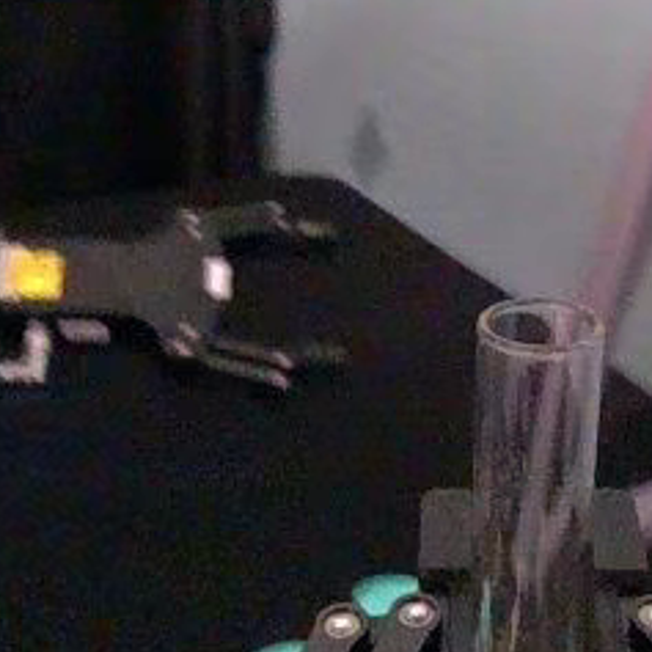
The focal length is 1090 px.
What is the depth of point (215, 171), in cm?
111.4
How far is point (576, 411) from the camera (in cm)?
13.9
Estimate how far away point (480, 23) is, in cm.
78.5
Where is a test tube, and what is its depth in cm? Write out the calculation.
Pixel: (529, 647)
Opposite edges: (477, 518), (587, 521)
Apparent size = sqrt((587 - 477)^2 + (521 - 518)^2) = 110 px
True size: about 1.4 cm
Distance = focal length * true size / apparent size = 1090 * 1.4 / 110 = 13.9 cm
